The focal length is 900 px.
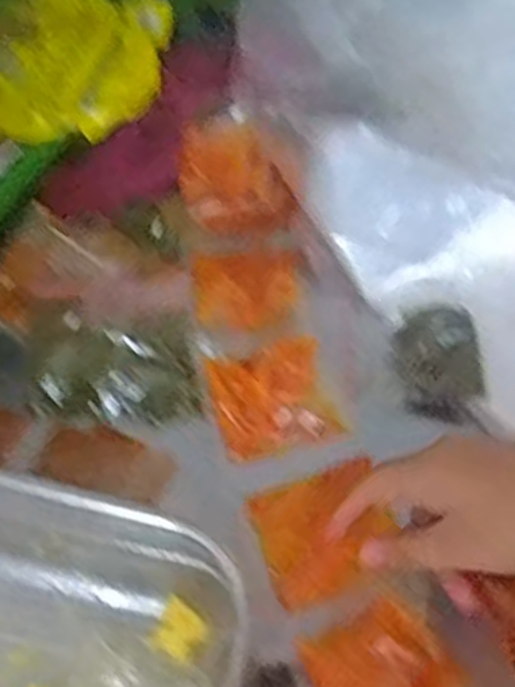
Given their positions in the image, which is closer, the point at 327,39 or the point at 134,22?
the point at 327,39

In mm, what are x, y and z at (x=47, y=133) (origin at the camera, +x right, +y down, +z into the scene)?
(-135, -137, 578)

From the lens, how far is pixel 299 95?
0.53 metres

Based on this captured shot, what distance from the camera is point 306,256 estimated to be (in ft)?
1.94

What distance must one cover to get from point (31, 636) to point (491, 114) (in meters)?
0.41

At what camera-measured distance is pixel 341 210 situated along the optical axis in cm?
55.8

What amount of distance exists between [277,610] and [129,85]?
0.33 metres

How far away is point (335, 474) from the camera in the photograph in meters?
0.53

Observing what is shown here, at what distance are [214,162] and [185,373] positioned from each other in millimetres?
147

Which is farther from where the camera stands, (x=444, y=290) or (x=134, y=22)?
(x=134, y=22)

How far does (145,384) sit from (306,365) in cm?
9.9

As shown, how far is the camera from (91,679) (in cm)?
42.6

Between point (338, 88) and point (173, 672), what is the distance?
33.7cm

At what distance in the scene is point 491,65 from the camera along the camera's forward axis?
613mm

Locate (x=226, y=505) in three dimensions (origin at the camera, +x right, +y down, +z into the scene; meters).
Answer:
(-0.018, 0.091, 0.531)

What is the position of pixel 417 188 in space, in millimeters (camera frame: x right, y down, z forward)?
(97, -95, 544)

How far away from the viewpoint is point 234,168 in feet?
1.96

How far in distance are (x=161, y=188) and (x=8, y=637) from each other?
313mm

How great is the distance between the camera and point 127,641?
49.0 centimetres

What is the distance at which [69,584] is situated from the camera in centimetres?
49.4
